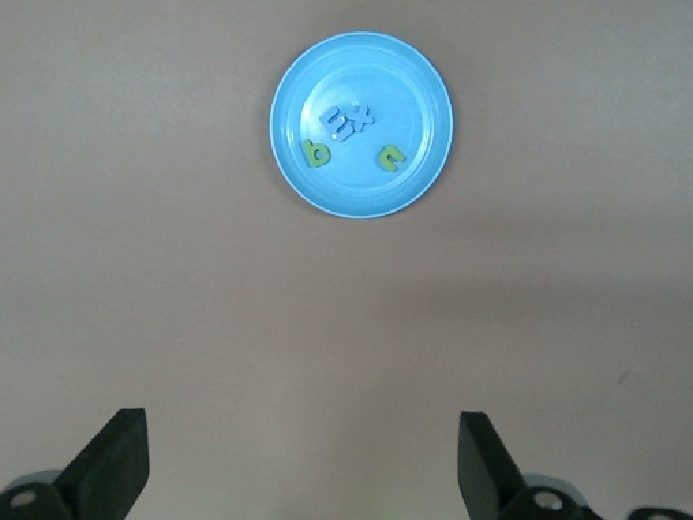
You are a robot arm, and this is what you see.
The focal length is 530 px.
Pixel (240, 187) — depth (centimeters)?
roughly 61.0 centimeters
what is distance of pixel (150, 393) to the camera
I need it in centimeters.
roughly 66.4 centimeters
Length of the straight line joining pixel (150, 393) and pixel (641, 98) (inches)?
roughly 26.7 inches
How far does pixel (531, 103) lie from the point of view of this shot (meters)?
roughly 0.590 meters
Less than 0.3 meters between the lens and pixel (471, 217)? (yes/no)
no
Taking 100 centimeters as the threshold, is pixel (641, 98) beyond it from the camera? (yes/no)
no
